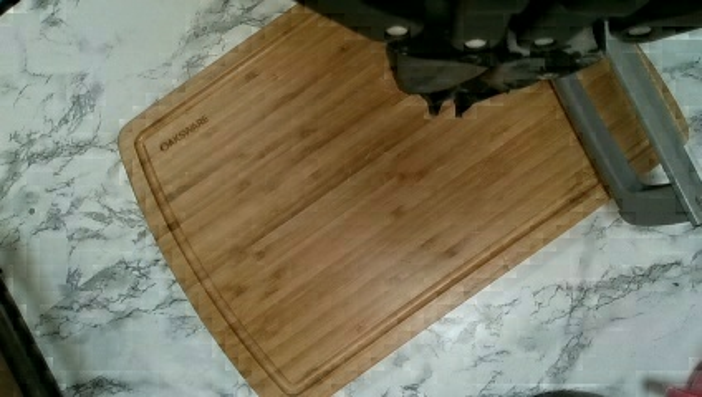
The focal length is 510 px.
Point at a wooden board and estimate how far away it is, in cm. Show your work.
Position in the image: (365, 215)
Edges: (257, 33), (450, 307)
Apparent size = √((450 - 257)² + (307 - 33)²) = 335 px
Physical size ≈ 29.2 cm
Distance = focal length × physical size / apparent size = 510 × 29.2 / 335 = 44.5 cm
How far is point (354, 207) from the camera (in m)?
0.426
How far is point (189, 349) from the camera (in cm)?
42.7
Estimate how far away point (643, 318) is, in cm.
40.4
